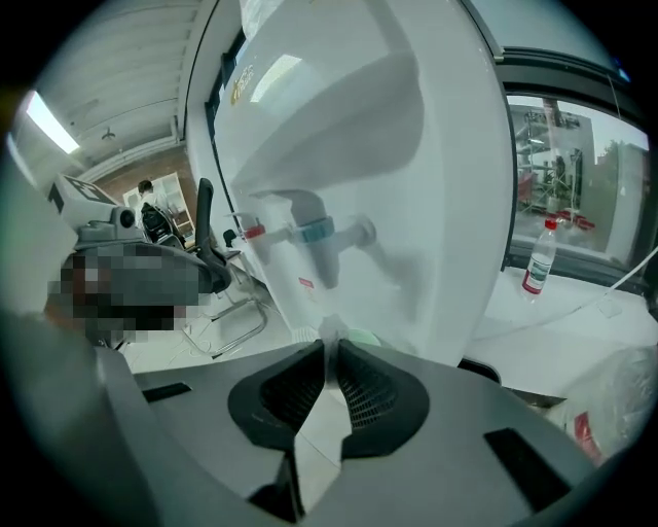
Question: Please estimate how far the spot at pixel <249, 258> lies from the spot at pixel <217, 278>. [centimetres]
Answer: 72.4 centimetres

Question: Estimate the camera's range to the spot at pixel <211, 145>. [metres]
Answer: 1.561 metres

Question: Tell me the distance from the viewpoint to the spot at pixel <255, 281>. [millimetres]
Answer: 1588 millimetres

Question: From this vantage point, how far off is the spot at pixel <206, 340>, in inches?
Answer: 36.6 inches

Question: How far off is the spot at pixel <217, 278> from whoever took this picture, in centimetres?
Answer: 74.4 centimetres

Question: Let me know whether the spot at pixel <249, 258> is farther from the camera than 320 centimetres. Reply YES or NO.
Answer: NO

